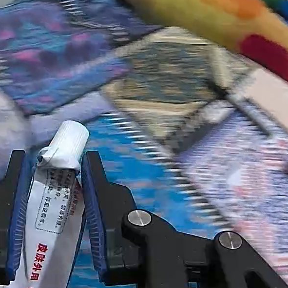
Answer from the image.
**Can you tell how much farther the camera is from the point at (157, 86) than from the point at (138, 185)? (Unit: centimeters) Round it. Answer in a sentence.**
Relative to the camera, the point at (157, 86) is deeper than the point at (138, 185) by 11 centimeters.

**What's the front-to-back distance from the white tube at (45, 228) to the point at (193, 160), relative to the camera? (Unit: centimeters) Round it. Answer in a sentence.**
Relative to the white tube at (45, 228), the point at (193, 160) is further back by 24 centimeters.

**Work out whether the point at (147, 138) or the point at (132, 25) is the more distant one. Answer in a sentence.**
Between the point at (147, 138) and the point at (132, 25), the more distant from the lens is the point at (132, 25).

